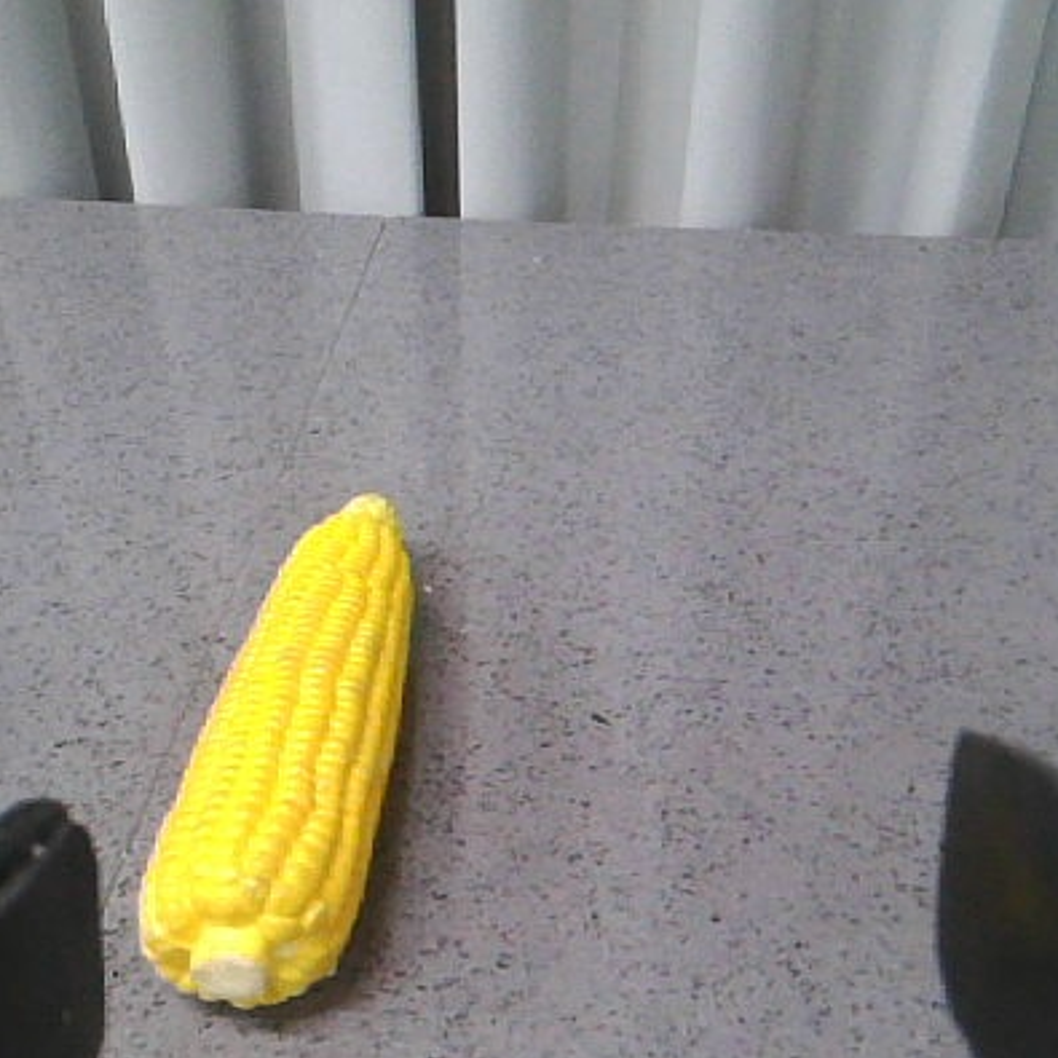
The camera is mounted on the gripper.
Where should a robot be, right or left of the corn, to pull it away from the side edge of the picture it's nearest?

Right

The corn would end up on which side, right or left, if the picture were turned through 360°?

Left

